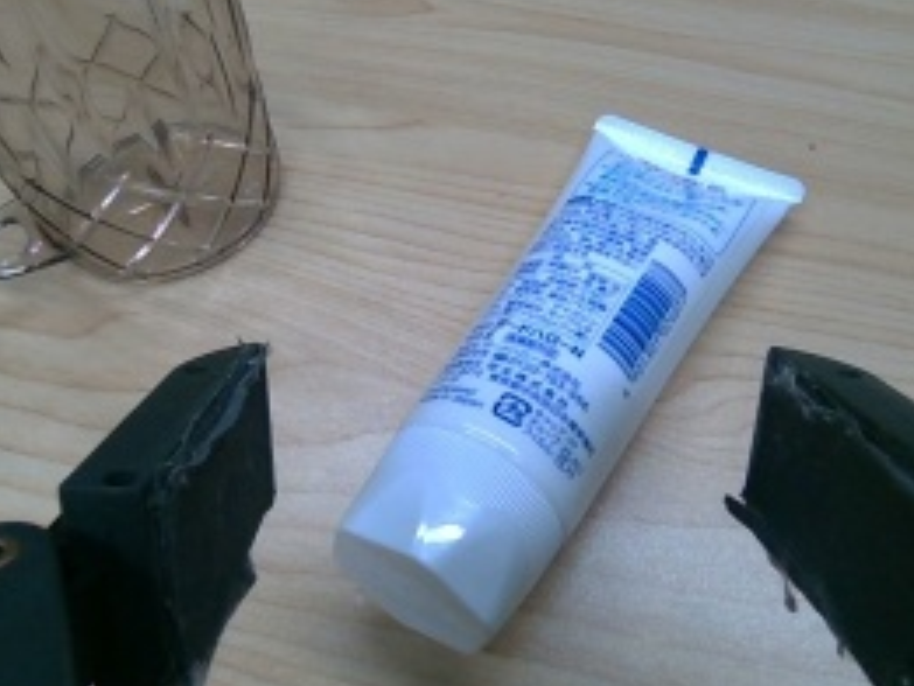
[request] Who's farther from the camera here, the white plastic toothpaste tube or the mug?
[reply] the mug
[request] How far does the white plastic toothpaste tube at [464, 516] sit from the mug at [78, 47]? Round it. Write numbers in words.
[reply] five inches
